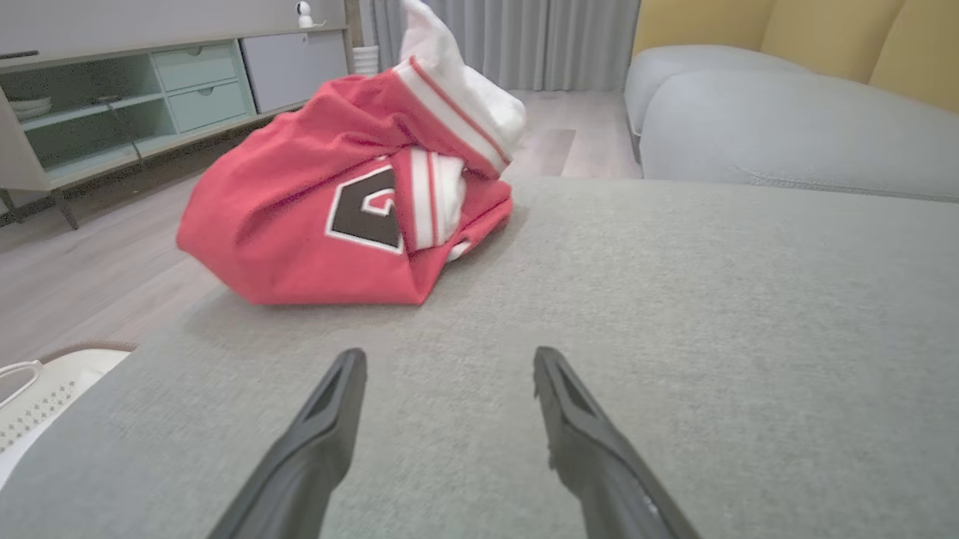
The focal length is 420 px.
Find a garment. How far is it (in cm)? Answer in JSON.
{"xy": [355, 196], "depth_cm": 23.6}
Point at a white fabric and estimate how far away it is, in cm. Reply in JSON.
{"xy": [747, 127], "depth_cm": 67.0}
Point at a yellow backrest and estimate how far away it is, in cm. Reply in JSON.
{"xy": [823, 33], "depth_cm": 144.1}
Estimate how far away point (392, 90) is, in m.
0.24
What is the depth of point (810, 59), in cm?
150.6
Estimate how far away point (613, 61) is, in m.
3.06
